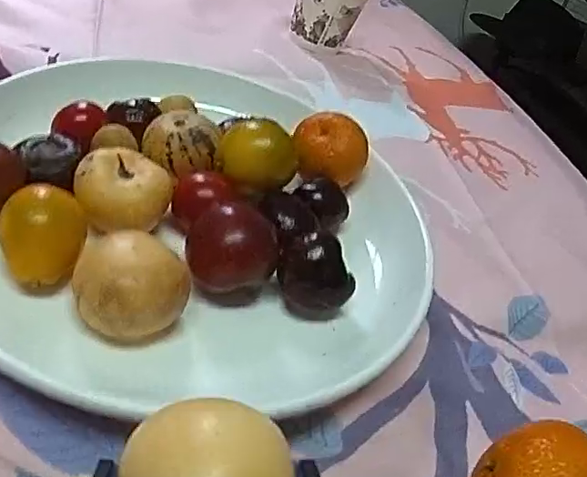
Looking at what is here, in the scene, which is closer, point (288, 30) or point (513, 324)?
point (513, 324)

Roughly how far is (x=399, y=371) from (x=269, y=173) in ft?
0.369

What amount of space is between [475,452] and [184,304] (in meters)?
0.147

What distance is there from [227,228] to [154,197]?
0.041 m

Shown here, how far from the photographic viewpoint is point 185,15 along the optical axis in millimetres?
509

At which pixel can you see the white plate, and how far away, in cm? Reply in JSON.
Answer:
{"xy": [387, 264], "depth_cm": 28.7}

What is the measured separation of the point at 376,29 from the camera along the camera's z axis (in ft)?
2.015

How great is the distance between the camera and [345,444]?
0.215 meters

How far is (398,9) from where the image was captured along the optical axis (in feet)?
2.307

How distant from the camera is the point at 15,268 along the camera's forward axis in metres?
0.205

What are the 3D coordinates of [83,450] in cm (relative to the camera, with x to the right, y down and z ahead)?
(-7.3, 7.4, 17.6)

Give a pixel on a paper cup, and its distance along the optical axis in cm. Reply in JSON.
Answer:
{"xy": [332, 5], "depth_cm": 48.7}

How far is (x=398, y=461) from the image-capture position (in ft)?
0.712

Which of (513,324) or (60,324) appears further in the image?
(513,324)

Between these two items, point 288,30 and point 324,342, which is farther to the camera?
point 288,30

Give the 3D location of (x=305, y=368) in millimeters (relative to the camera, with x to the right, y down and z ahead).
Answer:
(5, 53, 228)

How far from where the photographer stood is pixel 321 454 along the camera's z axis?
0.209 m

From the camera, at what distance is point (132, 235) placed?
21.3 cm

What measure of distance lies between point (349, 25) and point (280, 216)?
1.044ft
